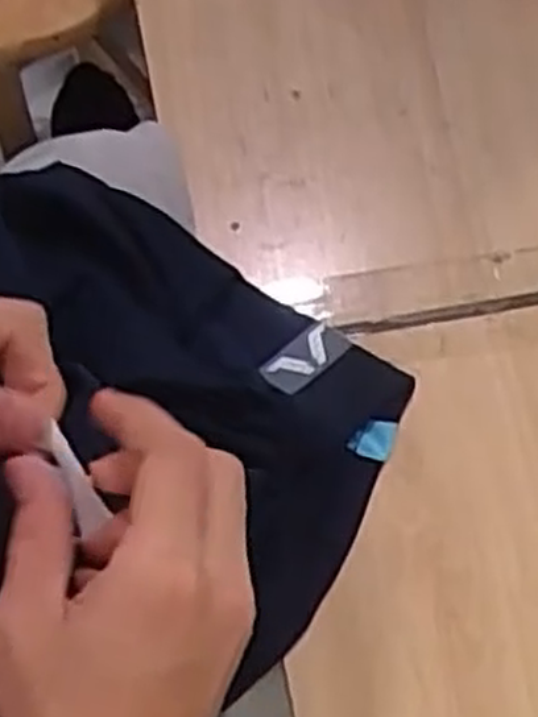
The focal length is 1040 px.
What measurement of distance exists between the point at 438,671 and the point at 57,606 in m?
0.30

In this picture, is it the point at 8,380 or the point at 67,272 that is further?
the point at 67,272

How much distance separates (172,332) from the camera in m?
0.57

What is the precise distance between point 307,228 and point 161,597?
371 mm

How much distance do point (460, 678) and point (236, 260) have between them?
0.934 feet

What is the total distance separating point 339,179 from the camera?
2.210ft

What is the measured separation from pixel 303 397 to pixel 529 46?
30.4cm

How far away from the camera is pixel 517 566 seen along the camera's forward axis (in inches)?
23.21

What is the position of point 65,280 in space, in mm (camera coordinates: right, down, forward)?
(-102, -39, 527)

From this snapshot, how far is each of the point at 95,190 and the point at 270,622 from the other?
10.14 inches

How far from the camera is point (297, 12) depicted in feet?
2.36

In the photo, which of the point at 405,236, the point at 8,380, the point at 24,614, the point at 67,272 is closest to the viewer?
the point at 24,614

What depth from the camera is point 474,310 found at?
64.5 cm

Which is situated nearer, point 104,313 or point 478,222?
point 104,313

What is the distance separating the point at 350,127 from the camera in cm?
69.2

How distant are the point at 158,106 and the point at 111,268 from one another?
175 mm

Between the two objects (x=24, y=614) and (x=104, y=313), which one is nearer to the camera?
(x=24, y=614)

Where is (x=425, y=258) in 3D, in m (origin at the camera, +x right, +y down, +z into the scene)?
(0.098, -0.062, 0.651)

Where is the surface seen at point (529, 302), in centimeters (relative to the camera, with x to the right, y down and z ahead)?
(16.2, -3.5, 64.8)

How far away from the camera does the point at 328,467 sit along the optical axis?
0.59m

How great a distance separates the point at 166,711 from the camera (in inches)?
12.90

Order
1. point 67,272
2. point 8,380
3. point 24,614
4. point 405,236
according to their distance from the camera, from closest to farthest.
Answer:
point 24,614 → point 8,380 → point 67,272 → point 405,236

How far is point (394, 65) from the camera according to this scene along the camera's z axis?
2.308ft
